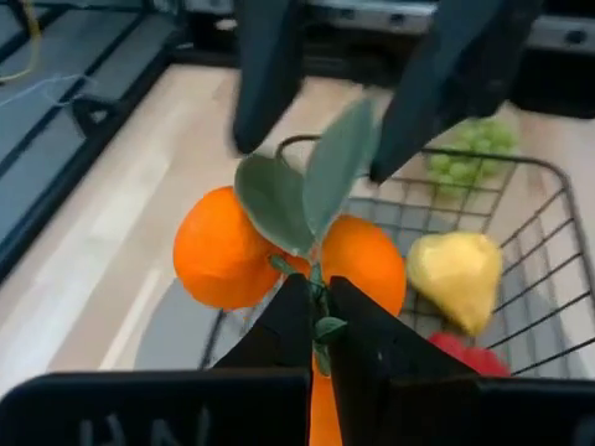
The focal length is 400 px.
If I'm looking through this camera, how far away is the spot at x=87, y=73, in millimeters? 2489 millimeters
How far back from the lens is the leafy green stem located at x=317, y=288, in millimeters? 97 millimeters
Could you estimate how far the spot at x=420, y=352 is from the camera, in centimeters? 6.3 centimeters
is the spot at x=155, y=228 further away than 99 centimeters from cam no
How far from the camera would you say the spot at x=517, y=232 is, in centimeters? 42.9 centimeters
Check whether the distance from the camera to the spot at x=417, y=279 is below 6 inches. no
